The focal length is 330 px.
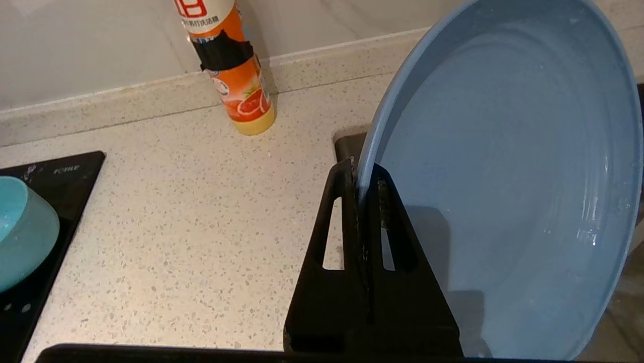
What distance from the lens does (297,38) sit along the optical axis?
1.451ft

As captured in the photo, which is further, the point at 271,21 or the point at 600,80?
the point at 271,21

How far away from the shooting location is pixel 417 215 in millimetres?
155

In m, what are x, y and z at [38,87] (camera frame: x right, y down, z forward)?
(-0.398, -0.137, 0.454)

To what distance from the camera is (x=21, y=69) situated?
43.7 centimetres

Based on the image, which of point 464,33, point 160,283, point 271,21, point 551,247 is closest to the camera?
point 464,33

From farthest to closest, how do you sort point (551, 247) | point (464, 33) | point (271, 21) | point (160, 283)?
1. point (271, 21)
2. point (160, 283)
3. point (551, 247)
4. point (464, 33)

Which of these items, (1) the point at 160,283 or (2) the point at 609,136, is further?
(1) the point at 160,283

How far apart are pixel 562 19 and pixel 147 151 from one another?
44.8 centimetres

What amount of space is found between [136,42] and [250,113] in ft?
0.614

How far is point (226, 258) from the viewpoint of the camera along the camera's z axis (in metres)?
0.311

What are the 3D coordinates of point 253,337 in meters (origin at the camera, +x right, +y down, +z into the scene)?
(-0.055, 0.121, 0.261)

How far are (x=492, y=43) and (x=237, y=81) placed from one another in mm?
279

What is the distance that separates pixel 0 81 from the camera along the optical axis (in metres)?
0.446

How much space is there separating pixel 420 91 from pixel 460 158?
0.133 ft

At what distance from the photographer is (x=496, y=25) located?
5.80 inches

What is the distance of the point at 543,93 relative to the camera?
0.565ft

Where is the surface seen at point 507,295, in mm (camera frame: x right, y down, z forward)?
(106, 63, 186)

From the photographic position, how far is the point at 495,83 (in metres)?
0.159

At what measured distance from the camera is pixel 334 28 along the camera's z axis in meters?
0.438

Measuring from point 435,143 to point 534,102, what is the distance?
67mm

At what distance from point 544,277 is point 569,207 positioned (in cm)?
4.4

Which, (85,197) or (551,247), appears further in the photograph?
(85,197)
